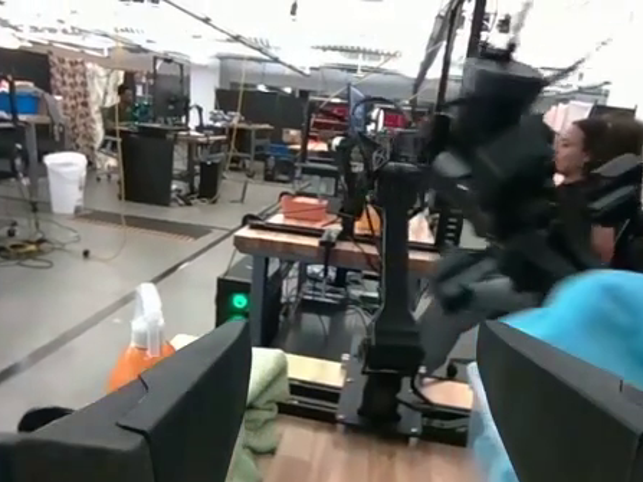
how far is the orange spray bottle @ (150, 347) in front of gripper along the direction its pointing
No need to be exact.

0.32 meters

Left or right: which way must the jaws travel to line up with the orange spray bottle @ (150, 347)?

left

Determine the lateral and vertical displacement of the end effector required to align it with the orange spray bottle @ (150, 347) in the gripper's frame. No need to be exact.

left: 0.19 meters and down: 0.19 meters

